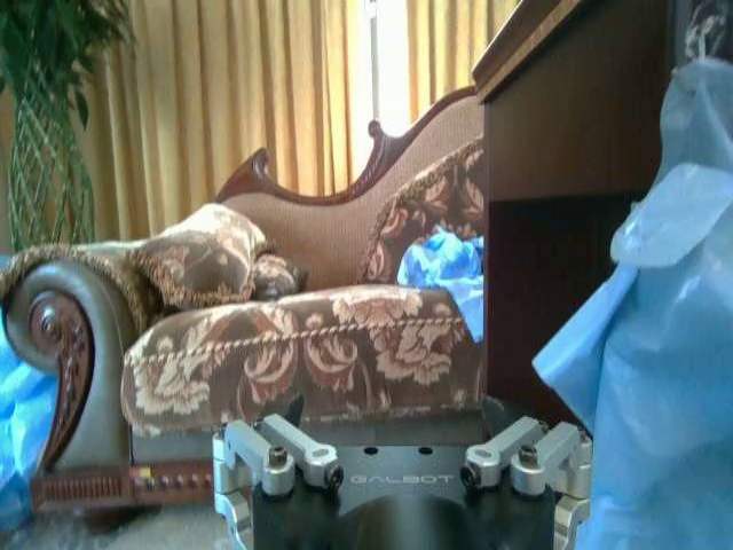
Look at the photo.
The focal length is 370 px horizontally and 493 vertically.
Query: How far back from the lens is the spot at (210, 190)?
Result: 246.2 cm
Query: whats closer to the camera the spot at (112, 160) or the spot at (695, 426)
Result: the spot at (695, 426)
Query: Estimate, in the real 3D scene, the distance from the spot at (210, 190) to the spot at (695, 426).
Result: 262.0 cm
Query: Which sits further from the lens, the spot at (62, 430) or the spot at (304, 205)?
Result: the spot at (304, 205)
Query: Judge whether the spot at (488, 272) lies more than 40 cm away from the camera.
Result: yes
